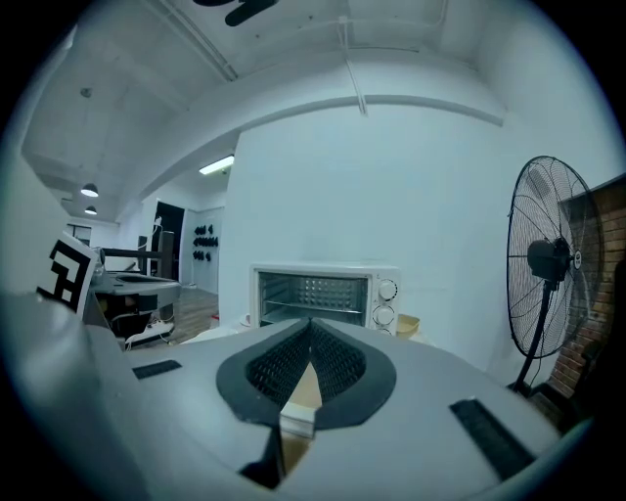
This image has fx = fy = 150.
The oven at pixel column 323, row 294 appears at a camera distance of 0.615 metres.
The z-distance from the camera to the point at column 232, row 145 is 1.147 metres.
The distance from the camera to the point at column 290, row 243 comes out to 0.802 metres.
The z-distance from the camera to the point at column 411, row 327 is 0.502 metres.
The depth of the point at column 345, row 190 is 0.741 metres.
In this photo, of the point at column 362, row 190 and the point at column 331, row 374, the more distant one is the point at column 362, row 190.
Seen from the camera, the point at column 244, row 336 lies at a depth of 0.081 metres.
